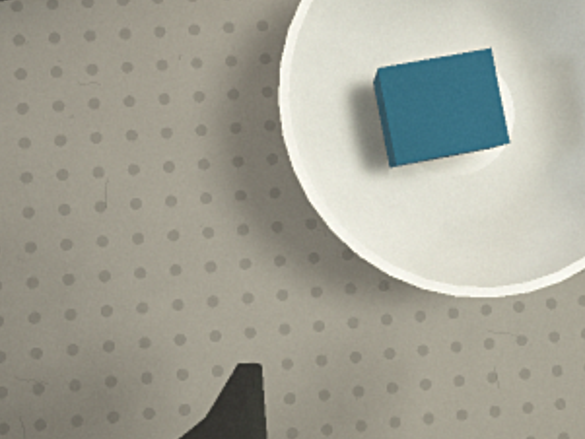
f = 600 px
<question>Checking: how far is the spot at <547, 323> from my camera right now? Use inches.</question>
<answer>approx. 9.0 inches</answer>
<question>Where along the depth axis is the spot at <113, 261>, counting from the camera? Use inches.</question>
<answer>approx. 9.5 inches</answer>
<question>Give the depth of the bowl seen at <552, 80> relative to the camera. Use inches.</question>
<answer>approx. 8.4 inches</answer>
